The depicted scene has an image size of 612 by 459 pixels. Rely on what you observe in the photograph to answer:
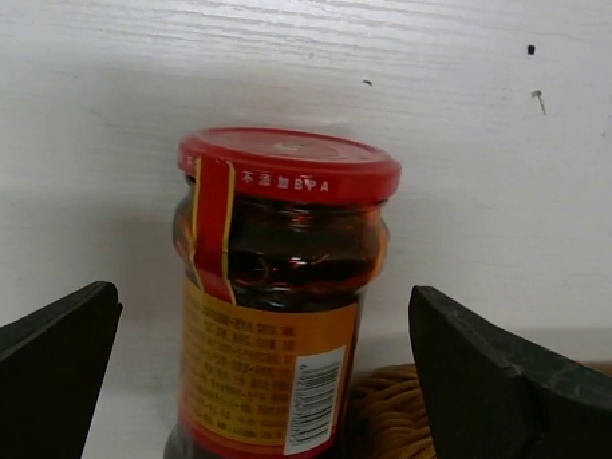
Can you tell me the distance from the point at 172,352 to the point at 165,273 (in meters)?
0.035

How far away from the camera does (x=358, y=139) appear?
0.193 meters

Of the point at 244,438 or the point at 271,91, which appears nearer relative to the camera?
the point at 244,438

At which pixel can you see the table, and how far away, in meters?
(22, 72), 0.172 meters

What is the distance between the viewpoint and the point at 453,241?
209 mm

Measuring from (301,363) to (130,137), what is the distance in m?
0.099

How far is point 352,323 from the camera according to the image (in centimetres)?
15.5

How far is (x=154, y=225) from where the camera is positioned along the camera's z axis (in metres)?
0.194

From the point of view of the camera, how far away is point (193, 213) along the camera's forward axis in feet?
0.441

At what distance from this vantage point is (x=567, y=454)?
0.068 meters

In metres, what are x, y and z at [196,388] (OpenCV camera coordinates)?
(-0.033, 0.047, 0.154)

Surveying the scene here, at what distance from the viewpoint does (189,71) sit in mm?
178

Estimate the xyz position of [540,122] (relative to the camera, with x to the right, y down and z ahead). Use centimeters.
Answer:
(8.6, -3.9, 19.8)

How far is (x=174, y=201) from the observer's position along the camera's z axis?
192 millimetres

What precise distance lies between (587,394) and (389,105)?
0.440 feet

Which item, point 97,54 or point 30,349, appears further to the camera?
point 97,54

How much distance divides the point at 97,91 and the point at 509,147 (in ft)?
0.492

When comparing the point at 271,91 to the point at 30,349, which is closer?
the point at 30,349
